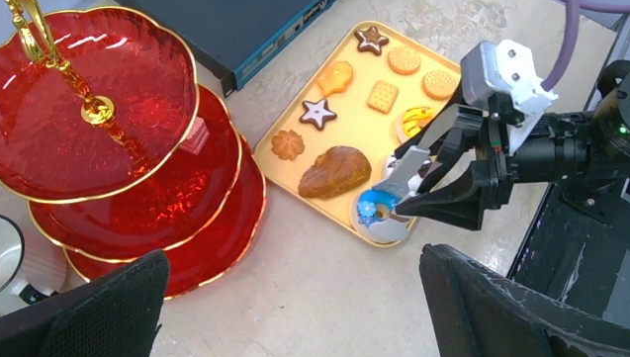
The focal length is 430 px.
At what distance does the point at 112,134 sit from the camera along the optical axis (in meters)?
0.313

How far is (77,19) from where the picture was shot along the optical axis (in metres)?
0.327

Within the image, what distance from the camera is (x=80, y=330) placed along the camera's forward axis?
0.091 m

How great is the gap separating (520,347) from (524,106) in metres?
0.231

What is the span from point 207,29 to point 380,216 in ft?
1.150

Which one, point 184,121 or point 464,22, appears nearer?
point 184,121

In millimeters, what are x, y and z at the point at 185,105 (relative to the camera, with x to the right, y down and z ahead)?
(-91, -52, 303)

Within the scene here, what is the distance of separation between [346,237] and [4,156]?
1.156 feet

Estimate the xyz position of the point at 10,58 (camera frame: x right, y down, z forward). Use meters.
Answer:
(-0.216, -0.085, 0.304)

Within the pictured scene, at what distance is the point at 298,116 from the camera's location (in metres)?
0.584

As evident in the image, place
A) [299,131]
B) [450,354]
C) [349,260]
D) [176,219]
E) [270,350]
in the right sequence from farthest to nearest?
1. [299,131]
2. [349,260]
3. [270,350]
4. [176,219]
5. [450,354]

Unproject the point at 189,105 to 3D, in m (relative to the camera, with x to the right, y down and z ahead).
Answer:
(-0.088, -0.051, 0.300)

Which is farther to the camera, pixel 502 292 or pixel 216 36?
pixel 216 36

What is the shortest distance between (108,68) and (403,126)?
37.3 centimetres

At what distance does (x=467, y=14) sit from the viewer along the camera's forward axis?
68.3 centimetres

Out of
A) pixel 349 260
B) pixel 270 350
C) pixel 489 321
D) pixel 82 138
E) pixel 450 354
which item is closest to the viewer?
pixel 489 321

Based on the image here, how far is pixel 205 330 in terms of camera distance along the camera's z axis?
0.471m

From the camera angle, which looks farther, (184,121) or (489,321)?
(184,121)

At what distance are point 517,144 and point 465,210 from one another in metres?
0.084

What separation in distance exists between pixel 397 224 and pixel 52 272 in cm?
37.4

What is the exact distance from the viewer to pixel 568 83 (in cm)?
63.9

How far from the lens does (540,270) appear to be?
51.7 centimetres

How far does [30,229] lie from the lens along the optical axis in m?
0.501
